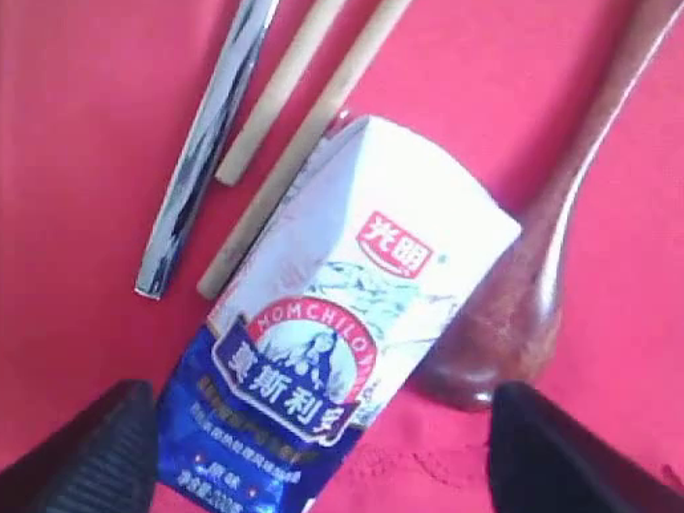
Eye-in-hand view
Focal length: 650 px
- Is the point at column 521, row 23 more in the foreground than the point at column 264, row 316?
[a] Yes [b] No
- [b]
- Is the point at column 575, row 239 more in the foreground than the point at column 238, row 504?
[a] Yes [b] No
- [b]
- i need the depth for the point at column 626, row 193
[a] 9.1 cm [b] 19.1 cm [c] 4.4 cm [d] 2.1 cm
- [b]
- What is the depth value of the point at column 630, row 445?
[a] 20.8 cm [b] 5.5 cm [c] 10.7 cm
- [a]
